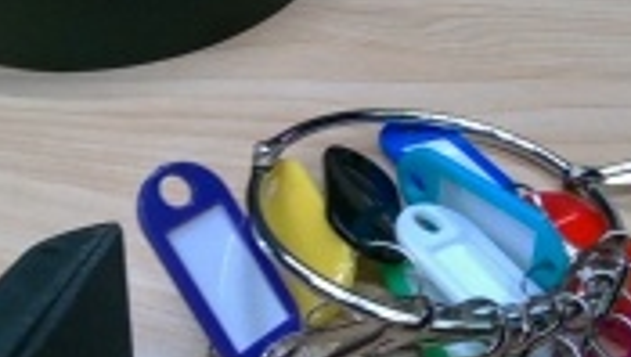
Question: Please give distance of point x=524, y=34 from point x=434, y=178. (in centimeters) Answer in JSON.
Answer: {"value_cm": 9.6}

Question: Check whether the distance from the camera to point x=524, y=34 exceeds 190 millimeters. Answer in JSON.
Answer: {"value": true}

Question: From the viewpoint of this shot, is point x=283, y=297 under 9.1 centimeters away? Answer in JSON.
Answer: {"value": false}

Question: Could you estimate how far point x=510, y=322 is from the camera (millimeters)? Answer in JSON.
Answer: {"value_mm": 142}

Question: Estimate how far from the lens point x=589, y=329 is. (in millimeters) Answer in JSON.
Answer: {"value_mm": 147}

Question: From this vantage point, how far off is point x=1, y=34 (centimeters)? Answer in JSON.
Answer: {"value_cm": 25.5}

